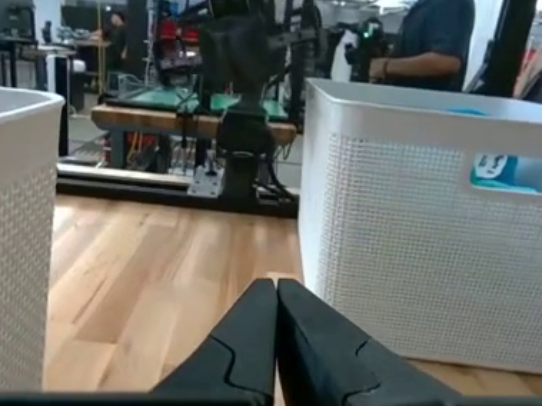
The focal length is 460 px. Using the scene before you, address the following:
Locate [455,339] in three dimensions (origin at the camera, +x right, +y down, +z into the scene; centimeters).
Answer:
(15.9, 11.9, 40.7)

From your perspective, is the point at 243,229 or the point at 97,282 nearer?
the point at 97,282

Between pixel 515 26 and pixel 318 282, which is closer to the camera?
pixel 318 282

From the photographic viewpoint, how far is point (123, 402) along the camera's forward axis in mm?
33

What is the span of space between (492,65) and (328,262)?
0.486m

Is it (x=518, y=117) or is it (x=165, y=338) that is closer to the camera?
(x=165, y=338)

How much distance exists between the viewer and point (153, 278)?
50.8 cm

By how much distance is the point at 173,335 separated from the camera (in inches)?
16.04

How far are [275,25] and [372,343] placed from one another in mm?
485

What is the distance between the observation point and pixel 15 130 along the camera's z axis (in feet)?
0.533

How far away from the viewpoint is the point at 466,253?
1.228 ft

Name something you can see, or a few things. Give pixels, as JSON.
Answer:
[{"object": "person", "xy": [426, 25]}]

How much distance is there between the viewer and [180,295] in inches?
18.79

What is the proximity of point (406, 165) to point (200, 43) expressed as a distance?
0.276 m

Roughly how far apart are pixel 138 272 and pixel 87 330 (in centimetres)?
12.4

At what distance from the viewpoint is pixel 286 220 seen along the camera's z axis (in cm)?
74.4

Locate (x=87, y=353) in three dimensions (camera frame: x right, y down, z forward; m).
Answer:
(-0.151, 0.124, 0.365)

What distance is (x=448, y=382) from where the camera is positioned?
39.5 centimetres
